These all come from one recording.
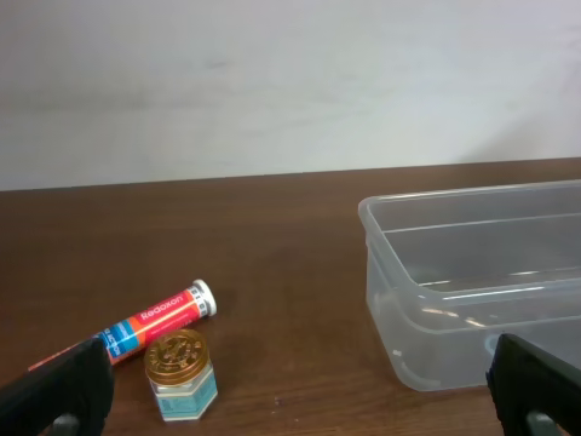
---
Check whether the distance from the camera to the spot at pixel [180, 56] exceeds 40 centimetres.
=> yes
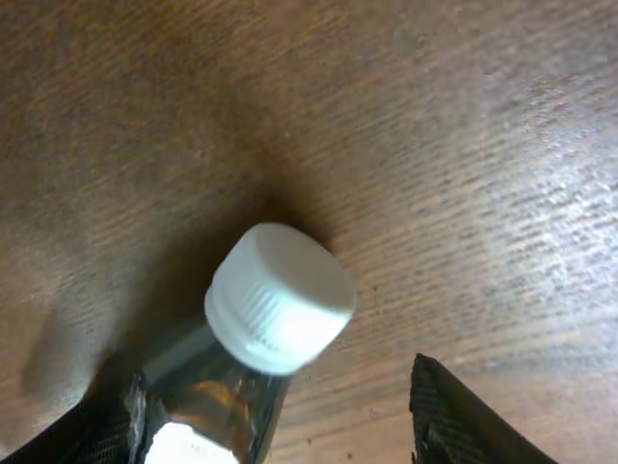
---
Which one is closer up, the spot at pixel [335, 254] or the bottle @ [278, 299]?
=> the bottle @ [278, 299]
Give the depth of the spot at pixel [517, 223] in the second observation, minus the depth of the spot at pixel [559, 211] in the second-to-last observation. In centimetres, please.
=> -23.5 centimetres
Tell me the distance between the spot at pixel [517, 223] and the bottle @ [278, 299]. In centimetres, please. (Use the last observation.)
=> approximately 6.5 centimetres
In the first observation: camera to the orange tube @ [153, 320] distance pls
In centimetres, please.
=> approximately 31.6 centimetres
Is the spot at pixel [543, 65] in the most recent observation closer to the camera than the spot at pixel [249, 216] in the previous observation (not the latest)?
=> yes
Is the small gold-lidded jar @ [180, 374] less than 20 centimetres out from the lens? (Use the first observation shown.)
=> no
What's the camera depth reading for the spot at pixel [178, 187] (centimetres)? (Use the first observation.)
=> approximately 59.9 centimetres
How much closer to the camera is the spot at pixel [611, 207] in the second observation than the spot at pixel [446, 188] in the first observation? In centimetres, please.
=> 44.9 centimetres
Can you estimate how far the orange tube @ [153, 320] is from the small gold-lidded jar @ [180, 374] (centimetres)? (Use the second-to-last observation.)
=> approximately 8.5 centimetres
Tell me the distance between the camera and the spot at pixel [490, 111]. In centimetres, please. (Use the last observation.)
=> approximately 10.0 centimetres
